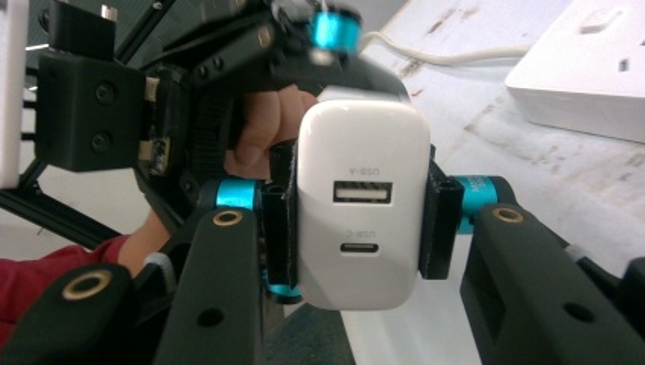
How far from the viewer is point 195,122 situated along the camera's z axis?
0.482 ft

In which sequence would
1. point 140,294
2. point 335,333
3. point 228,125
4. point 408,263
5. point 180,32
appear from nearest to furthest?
1. point 140,294
2. point 408,263
3. point 180,32
4. point 228,125
5. point 335,333

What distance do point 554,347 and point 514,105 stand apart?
0.20 metres

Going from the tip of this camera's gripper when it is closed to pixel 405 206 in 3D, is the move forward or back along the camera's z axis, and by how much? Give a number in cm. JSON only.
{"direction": "back", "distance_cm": 2.7}

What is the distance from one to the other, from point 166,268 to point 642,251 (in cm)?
15.8

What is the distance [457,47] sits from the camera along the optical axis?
0.31 metres

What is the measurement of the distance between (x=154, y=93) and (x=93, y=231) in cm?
159.7

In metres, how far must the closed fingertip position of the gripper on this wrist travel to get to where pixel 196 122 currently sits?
0.08

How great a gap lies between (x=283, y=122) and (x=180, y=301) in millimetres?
143

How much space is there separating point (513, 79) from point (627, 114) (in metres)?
0.06

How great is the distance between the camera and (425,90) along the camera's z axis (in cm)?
30.1

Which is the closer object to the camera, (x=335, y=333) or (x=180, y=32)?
(x=180, y=32)

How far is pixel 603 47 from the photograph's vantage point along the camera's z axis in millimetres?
149

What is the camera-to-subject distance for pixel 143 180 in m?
0.15

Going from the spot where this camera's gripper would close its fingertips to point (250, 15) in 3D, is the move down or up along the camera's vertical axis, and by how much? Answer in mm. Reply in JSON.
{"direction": "up", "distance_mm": 68}

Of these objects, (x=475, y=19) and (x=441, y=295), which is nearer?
(x=441, y=295)

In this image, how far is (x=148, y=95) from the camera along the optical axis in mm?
146

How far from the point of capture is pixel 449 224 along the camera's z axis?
0.08 meters

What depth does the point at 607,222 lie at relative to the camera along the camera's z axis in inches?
5.24

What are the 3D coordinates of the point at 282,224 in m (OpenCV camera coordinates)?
(-0.010, 0.010, 0.081)

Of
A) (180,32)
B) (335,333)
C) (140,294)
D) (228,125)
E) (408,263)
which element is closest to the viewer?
(140,294)

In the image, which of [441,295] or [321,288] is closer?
[321,288]

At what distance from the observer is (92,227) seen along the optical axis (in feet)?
4.66

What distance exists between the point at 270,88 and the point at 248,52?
18 millimetres

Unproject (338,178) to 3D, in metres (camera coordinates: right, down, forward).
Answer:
(0.004, -0.001, 0.082)

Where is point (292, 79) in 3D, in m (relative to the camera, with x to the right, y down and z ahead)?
(-0.010, -0.034, 0.109)

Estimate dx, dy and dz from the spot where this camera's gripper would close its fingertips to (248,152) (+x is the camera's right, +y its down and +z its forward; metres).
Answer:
(-0.048, -0.022, 0.063)
